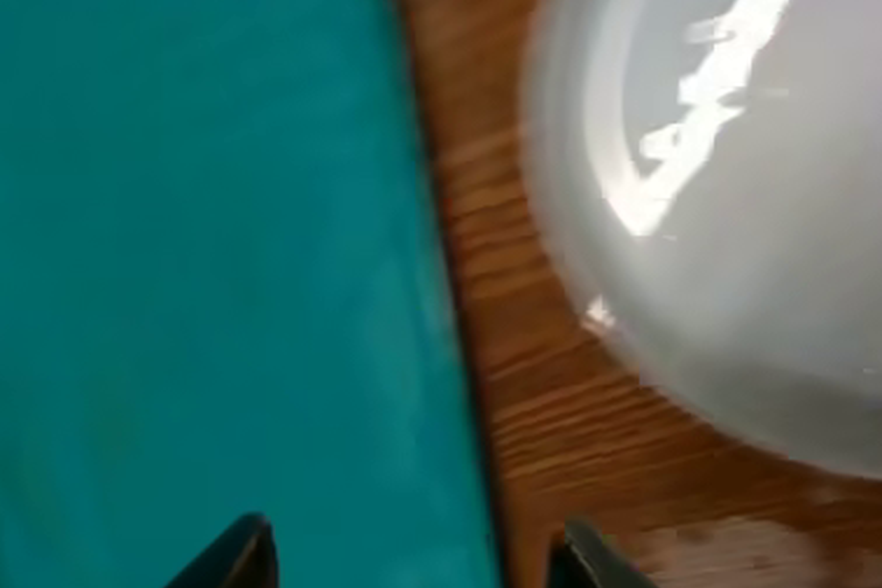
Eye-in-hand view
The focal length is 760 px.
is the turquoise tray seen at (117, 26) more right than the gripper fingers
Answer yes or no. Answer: no
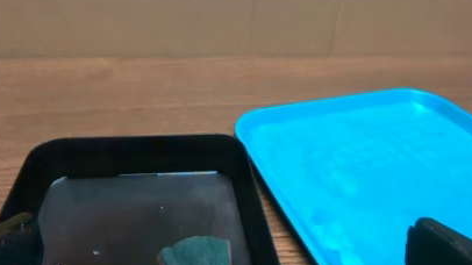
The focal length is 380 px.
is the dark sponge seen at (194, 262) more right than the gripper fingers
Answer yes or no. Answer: no
